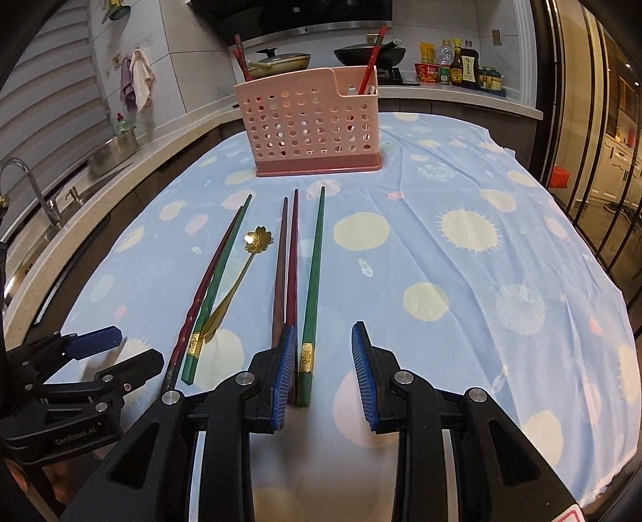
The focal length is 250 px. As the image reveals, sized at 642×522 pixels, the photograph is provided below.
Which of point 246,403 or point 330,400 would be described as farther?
point 330,400

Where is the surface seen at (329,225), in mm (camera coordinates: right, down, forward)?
(6, -43, 237)

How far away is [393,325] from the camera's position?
155 millimetres

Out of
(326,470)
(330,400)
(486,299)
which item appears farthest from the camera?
(486,299)

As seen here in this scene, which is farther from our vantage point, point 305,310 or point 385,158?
point 385,158

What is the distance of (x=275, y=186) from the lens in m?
0.314

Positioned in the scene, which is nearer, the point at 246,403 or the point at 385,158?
the point at 246,403

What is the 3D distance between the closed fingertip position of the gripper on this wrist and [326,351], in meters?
0.024

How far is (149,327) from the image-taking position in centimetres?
17.8

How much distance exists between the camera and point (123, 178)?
0.403 metres

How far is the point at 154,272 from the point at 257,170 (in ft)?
0.696

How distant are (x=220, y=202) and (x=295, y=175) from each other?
0.110m

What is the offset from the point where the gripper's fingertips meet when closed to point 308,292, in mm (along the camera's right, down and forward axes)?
(-11, -20, 53)

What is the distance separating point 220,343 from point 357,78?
0.354 meters

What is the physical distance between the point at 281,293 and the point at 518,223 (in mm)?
254

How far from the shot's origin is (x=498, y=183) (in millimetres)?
266

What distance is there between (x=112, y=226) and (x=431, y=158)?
637 mm

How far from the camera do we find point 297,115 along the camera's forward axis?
26.9 cm

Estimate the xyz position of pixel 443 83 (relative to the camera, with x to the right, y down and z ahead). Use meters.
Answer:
(0.601, -0.929, 0.867)

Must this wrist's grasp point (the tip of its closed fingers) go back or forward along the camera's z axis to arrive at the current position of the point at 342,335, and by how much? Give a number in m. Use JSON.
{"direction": "forward", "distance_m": 0.026}

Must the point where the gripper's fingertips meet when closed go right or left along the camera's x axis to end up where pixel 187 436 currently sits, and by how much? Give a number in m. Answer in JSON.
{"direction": "left", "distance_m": 0.045}

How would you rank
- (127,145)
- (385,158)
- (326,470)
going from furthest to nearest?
1. (127,145)
2. (385,158)
3. (326,470)

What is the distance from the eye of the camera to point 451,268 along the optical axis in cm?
18.0

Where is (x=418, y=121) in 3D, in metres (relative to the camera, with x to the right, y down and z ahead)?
(0.225, -0.350, 0.479)

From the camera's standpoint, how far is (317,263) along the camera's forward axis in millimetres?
203

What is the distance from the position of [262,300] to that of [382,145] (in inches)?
13.24

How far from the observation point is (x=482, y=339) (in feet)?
0.440
